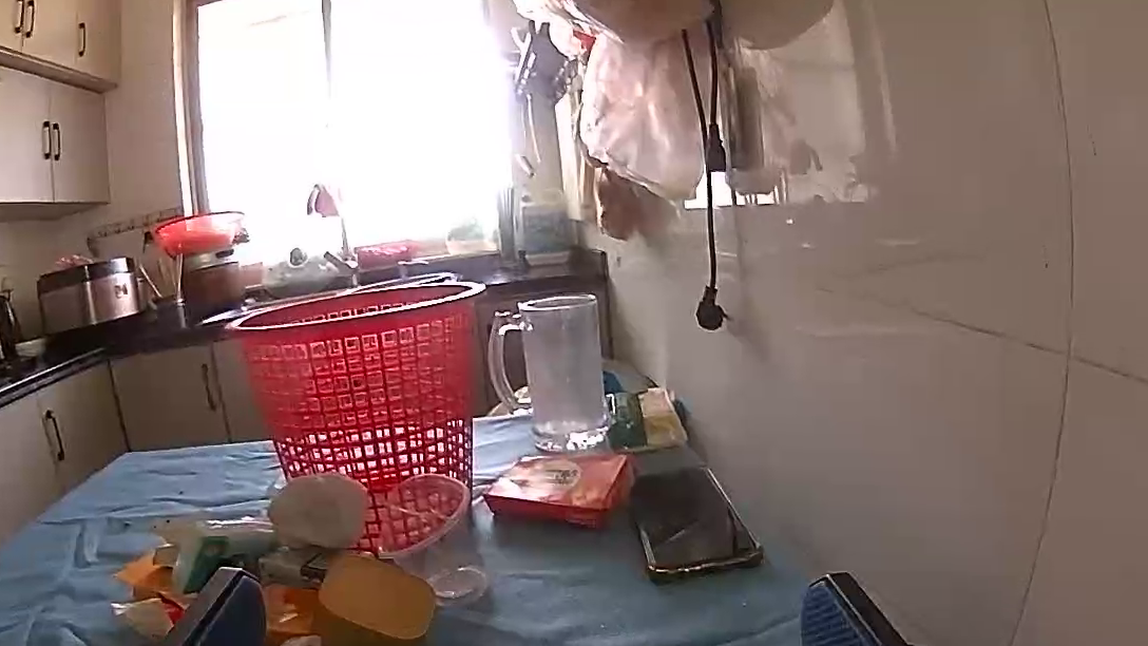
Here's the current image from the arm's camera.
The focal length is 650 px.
Quick one: the red basket at (361, 379) narrower than 9 cm? Answer yes or no. No
In which direction, left or right, would the red basket at (361, 379) need to slide to be horizontally centred in this wrist-camera image? Right
